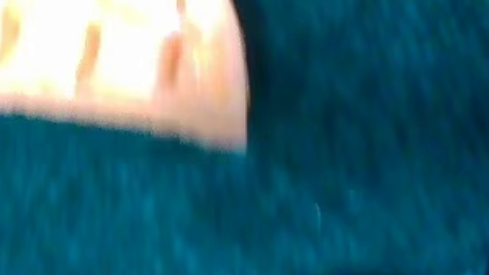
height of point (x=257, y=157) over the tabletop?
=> 0.0 centimetres
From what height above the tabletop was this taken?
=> 30.4 centimetres
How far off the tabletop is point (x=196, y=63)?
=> 2.2 centimetres
